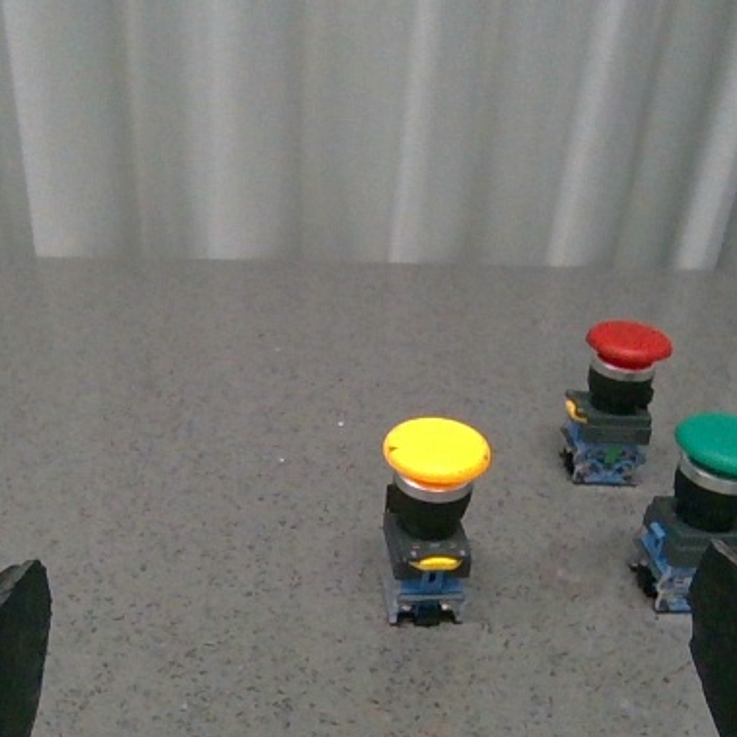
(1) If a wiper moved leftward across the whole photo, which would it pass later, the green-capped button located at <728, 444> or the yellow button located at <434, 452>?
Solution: The yellow button
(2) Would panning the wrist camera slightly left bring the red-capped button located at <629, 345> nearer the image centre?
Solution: No
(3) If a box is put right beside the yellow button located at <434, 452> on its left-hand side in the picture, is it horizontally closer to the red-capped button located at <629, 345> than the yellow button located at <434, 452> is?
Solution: No
